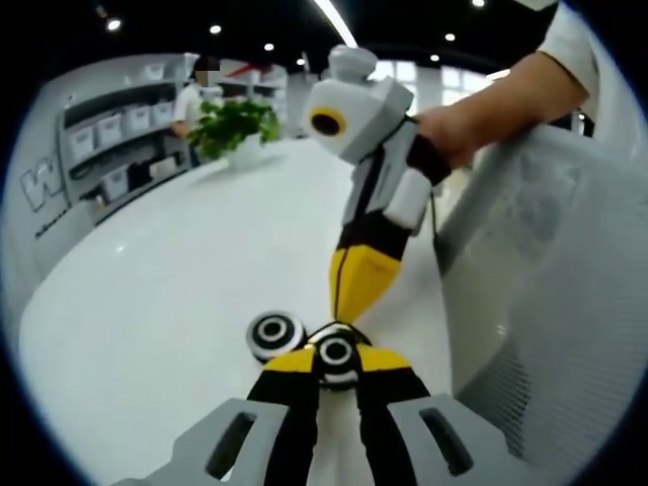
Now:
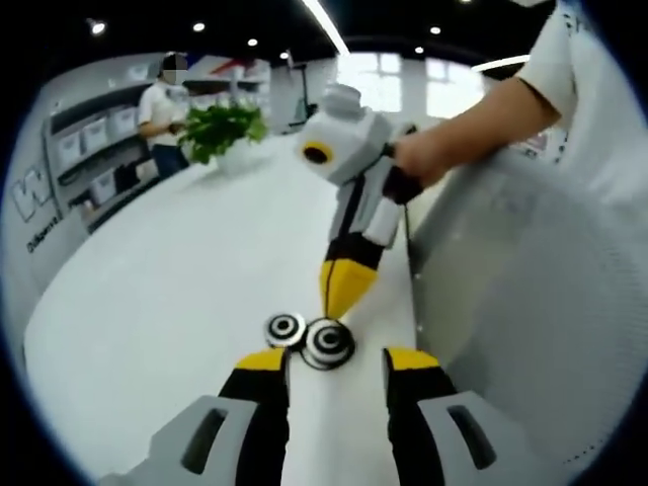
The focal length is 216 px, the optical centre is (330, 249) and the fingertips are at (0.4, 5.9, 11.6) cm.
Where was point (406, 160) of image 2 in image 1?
[432, 129]
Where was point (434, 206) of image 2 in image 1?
[464, 194]
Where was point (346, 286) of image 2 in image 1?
[361, 278]
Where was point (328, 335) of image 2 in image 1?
[336, 345]
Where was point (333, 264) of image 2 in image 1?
[346, 253]
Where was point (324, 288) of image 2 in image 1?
[334, 282]
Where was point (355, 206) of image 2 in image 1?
[374, 182]
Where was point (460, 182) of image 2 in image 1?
[492, 164]
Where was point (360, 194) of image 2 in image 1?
[380, 169]
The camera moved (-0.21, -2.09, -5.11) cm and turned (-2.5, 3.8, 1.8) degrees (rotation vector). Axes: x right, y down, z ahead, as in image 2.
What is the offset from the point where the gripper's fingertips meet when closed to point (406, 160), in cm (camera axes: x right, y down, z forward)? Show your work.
In image 1: (432, 129)
Lens distortion: too large to triangulate
Depth ≈ 17.9 cm
Right of the camera ≈ 7.0 cm
Down from the camera ≈ -8.2 cm
Offset = (right, down, depth) − fingertips = (7.0, -8.2, 17.9) − (0.4, 5.9, 11.6) = (6.6, -14.1, 6.3) cm
Between the fingers? no
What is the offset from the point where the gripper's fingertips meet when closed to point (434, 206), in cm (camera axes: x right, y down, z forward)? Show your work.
In image 1: (464, 194)
Lens distortion: too large to triangulate
Depth ≈ 28.4 cm
Right of the camera ≈ 15.2 cm
Down from the camera ≈ -6.3 cm
Offset = (right, down, depth) − fingertips = (15.2, -6.3, 28.4) − (0.4, 5.9, 11.6) = (14.8, -12.2, 16.8) cm
Between the fingers? no
